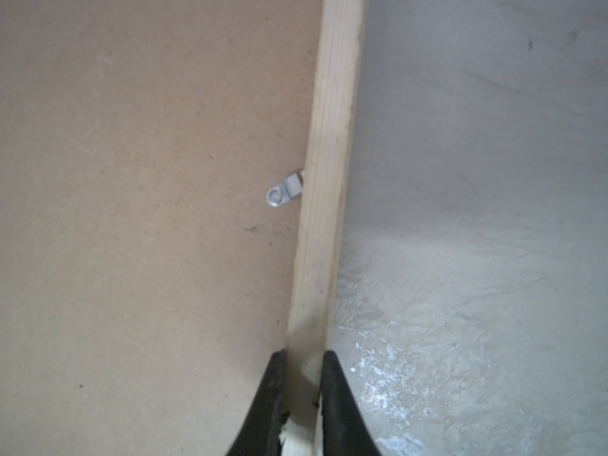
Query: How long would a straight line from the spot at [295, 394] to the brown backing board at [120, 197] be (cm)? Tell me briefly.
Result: About 18.2 cm, straight-line.
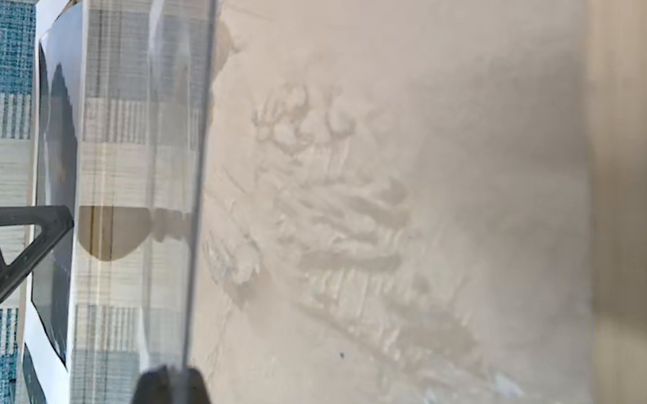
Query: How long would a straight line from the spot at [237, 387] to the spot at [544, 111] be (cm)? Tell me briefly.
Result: About 14.1 cm, straight-line.
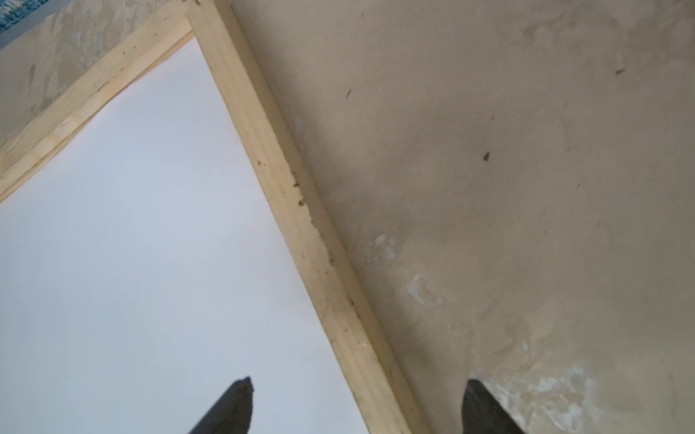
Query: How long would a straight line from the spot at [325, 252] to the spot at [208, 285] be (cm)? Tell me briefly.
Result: About 6.6 cm, straight-line.
